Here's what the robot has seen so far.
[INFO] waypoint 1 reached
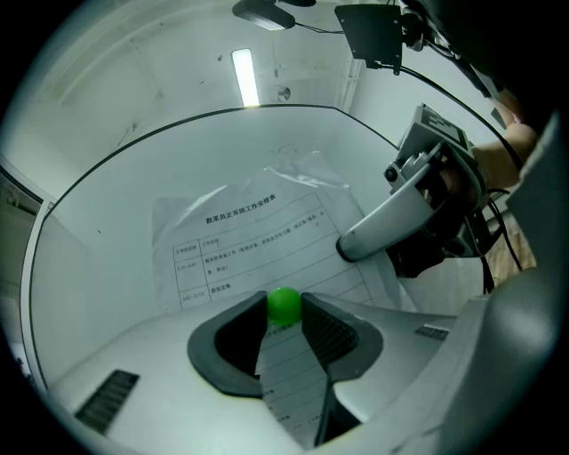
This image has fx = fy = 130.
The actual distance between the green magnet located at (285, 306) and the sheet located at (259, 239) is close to 6.1 cm.
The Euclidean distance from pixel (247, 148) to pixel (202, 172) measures 8.2 cm.
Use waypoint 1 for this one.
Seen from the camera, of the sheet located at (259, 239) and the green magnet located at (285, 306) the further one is the sheet.
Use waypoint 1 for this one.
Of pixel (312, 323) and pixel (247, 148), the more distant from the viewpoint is pixel (247, 148).
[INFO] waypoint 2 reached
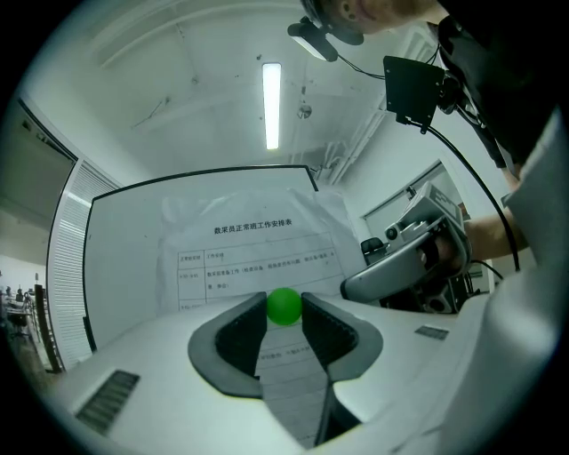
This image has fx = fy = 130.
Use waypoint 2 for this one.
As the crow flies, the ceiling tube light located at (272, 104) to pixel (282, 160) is 181.1 cm.
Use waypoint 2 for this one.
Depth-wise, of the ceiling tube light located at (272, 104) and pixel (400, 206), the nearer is the ceiling tube light located at (272, 104).
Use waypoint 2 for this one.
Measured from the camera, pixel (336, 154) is 272.0 cm away.
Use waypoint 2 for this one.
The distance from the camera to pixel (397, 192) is 206.0 cm.
